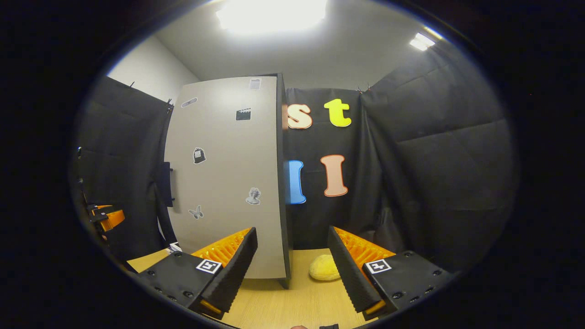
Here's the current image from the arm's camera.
[INFO] straight-line distance the surface at 329,118 to the surface at 410,189: 772 millimeters
[INFO] range to the surface at 324,239: 890 millimeters
[INFO] closer: the surface at 237,220 or the surface at 410,189: The surface at 237,220
[INFO] estimated depth of the surface at 329,118: 1004 millimeters
[INFO] lens-to-surface at 372,218 distance: 844 millimeters
[INFO] straight-line distance the surface at 372,218 to the surface at 237,220: 876 millimeters
[INFO] Distance (the surface at 358,132, the surface at 324,239): 902 millimeters
[INFO] measured depth of the surface at 379,239: 757 millimeters
